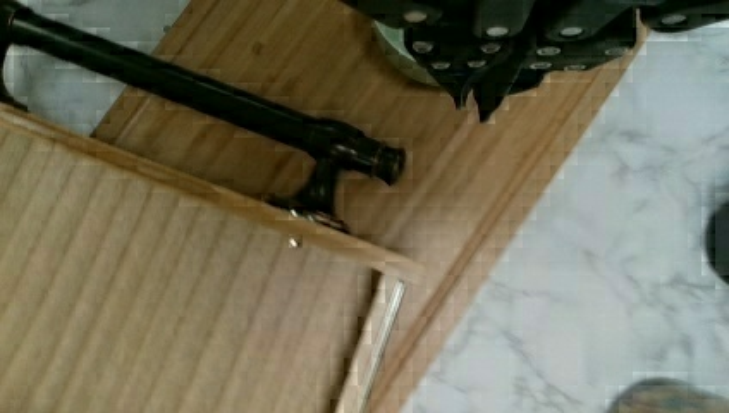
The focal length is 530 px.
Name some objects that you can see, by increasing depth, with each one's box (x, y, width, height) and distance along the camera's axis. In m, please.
1. black object: [0, 0, 406, 232], 0.317 m
2. wooden board: [0, 107, 373, 306], 0.367 m
3. wooden board: [96, 0, 533, 413], 0.386 m

